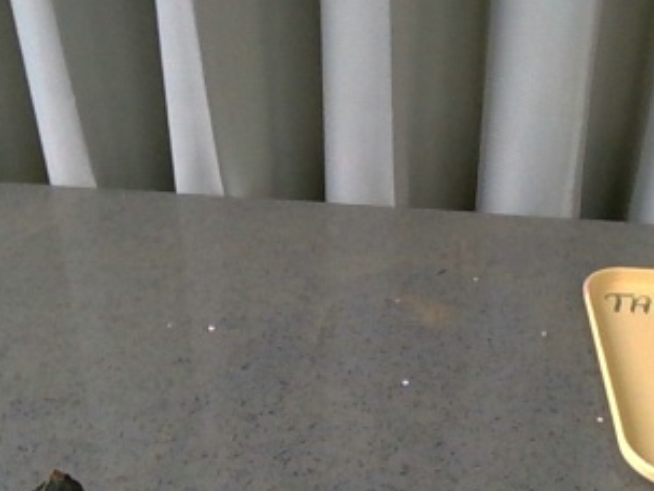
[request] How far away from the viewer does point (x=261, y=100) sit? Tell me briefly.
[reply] In camera coordinates, point (x=261, y=100) has a depth of 28.0 in.
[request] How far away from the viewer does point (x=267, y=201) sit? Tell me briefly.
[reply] In camera coordinates, point (x=267, y=201) has a depth of 29.9 in.
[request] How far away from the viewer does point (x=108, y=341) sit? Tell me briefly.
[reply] In camera coordinates, point (x=108, y=341) has a depth of 22.1 in.
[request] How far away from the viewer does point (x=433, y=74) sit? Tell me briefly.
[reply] In camera coordinates, point (x=433, y=74) has a depth of 27.6 in.
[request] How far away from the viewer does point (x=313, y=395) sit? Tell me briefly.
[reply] In camera coordinates, point (x=313, y=395) has a depth of 19.9 in.
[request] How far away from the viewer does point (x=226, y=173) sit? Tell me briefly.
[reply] In camera coordinates, point (x=226, y=173) has a depth of 28.6 in.
